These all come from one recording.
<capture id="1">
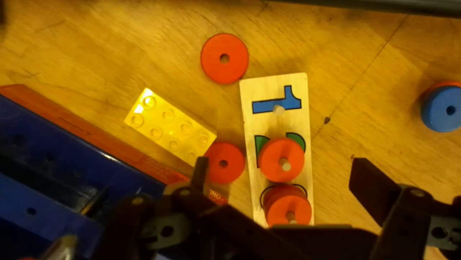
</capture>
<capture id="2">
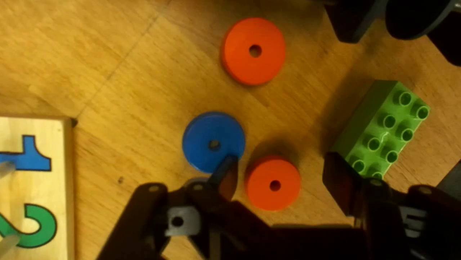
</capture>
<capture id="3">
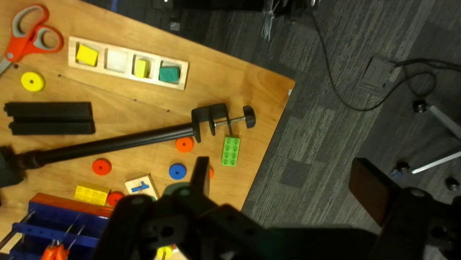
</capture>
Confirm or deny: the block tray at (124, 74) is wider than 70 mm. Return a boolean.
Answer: False
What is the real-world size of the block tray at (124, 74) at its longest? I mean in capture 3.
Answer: 212 mm
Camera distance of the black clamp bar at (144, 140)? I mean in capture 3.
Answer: 518 mm
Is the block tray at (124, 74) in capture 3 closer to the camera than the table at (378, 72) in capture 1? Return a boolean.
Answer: False
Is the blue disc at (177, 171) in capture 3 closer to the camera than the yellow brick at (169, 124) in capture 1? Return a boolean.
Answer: False
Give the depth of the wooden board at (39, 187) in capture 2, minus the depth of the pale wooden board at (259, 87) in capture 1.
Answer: -60 mm
